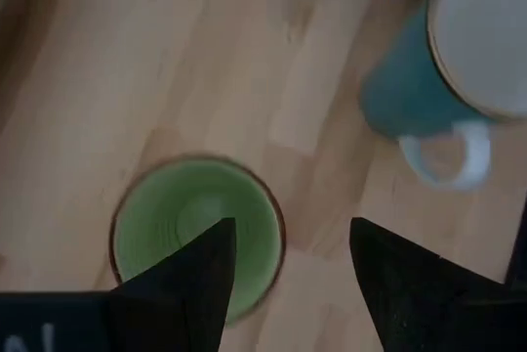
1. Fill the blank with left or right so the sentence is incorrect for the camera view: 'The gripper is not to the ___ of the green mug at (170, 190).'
right
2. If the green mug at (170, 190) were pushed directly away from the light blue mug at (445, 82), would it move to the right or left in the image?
left
